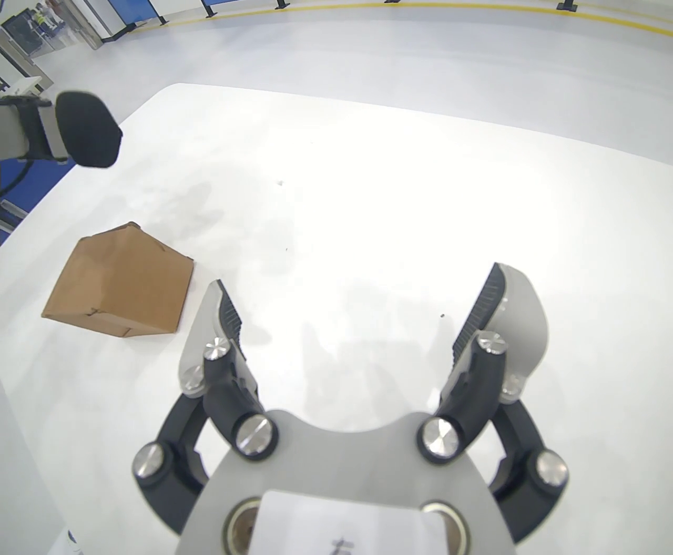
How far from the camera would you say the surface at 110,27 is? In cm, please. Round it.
Approximately 345 centimeters.
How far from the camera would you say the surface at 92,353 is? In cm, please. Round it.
Approximately 26 centimeters.
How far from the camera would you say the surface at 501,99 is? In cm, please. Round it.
Approximately 133 centimeters.
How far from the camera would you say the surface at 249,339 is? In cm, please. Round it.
Approximately 23 centimeters.
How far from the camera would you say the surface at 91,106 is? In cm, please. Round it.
Approximately 17 centimeters.
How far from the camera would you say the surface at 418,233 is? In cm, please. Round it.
Approximately 25 centimeters.
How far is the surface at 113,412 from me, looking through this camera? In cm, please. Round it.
Looks like 22 centimeters.
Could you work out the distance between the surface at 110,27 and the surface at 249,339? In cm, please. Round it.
roughly 619 centimeters
